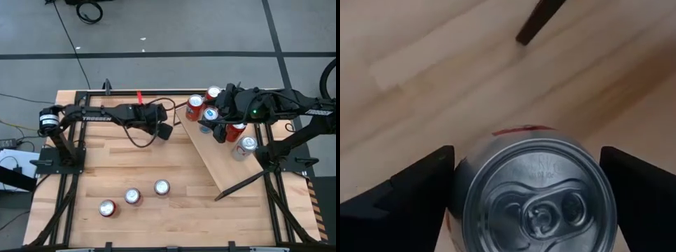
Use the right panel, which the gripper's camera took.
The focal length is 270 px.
How far is the can at pixel x=533, y=198 from my fingertips?
2.4 centimetres
